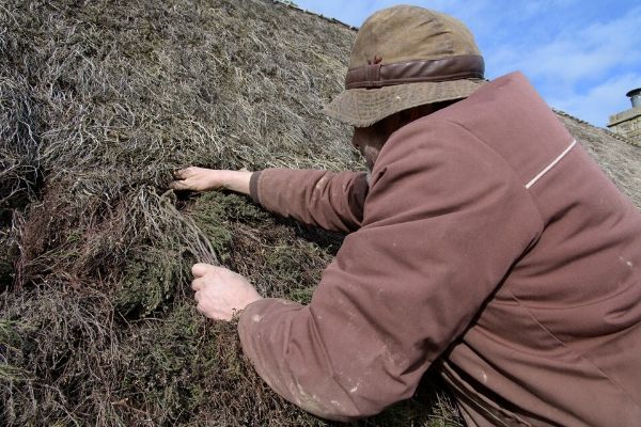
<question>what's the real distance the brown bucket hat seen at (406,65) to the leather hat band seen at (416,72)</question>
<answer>1.9 centimetres</answer>
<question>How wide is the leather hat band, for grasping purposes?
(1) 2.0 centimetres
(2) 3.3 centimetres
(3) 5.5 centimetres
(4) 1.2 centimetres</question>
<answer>(2) 3.3 centimetres</answer>
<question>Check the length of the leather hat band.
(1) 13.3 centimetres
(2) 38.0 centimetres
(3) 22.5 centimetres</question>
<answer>(3) 22.5 centimetres</answer>
